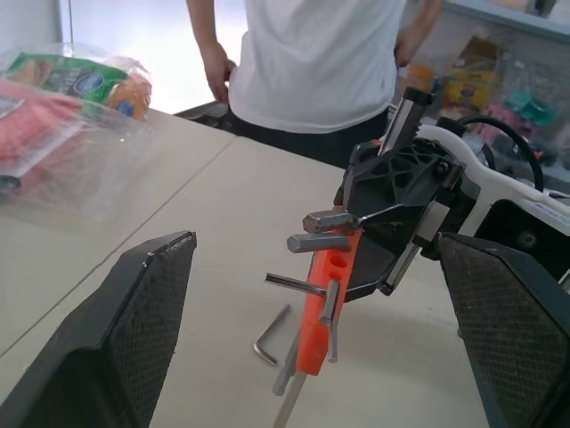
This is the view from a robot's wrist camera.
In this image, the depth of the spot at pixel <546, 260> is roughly 15.5 cm.
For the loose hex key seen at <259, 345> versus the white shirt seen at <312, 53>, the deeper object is the white shirt.
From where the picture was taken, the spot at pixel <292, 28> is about 67.6 cm away.
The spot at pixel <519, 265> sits 7.1 cm from the camera.
